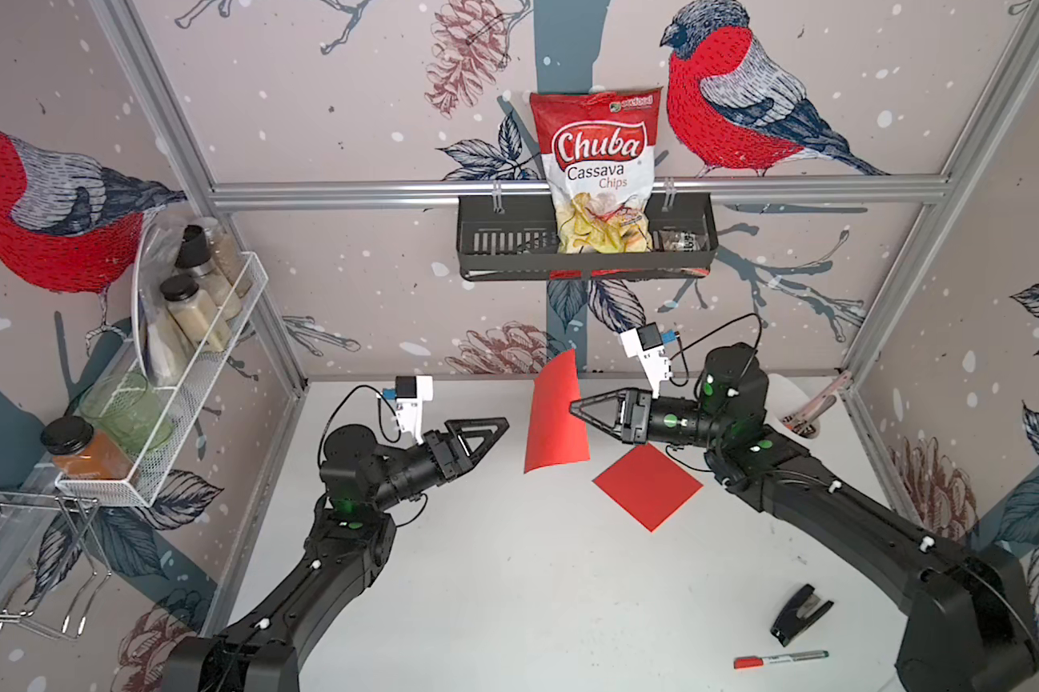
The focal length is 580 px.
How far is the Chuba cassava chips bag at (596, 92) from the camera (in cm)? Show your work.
Endpoints: (532, 93), (661, 90)
Real size: about 17.9 cm
Size in pixels = sqrt((661 - 532)^2 + (93 - 90)^2) = 129 px
Depth = focal length * real size / size in pixels = 580 * 17.9 / 129 = 80.5 cm
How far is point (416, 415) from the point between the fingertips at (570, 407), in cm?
19.3
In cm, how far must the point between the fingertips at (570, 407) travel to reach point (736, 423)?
20.4
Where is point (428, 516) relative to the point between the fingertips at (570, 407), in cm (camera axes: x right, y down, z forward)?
-17.8, 13.7, -0.6
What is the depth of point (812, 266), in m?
1.124
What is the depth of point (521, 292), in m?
1.148
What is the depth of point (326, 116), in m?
0.882
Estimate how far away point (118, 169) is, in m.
0.779
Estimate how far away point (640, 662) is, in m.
0.856
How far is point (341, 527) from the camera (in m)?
0.659
